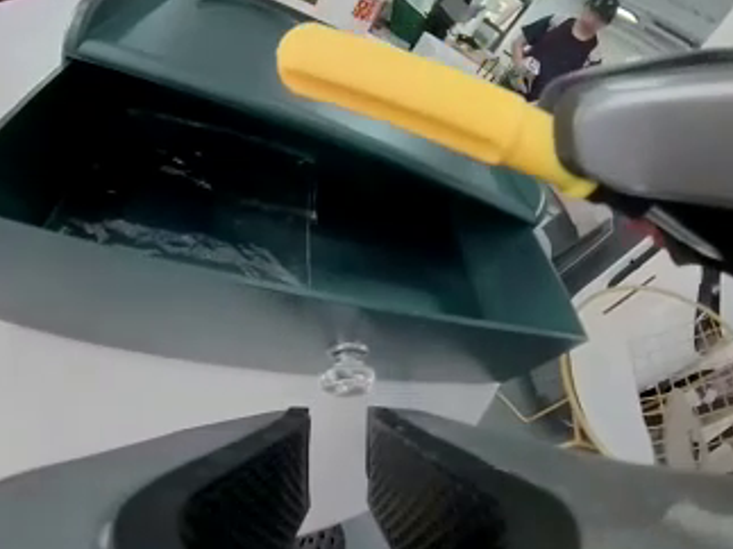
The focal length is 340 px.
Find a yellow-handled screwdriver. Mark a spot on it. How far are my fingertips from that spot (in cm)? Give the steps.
Where the fingertips would meet: pixel (370, 398), depth ≈ 11.0 cm
Yellow-handled screwdriver: pixel (414, 100), depth ≈ 8.1 cm
Ahead = object depth − fingertip depth = 8.1 − 11.0 = -2.9 cm
Right of the fingertips ≈ 0.9 cm
Down from the fingertips ≈ -8.9 cm
Total distance = √(ahead² + right² + down²) = √((-2.9)² + 0.9² + (-8.9)²) = 9.4 cm
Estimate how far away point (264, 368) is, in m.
0.130
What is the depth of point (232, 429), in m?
0.086
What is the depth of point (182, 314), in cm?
10.8
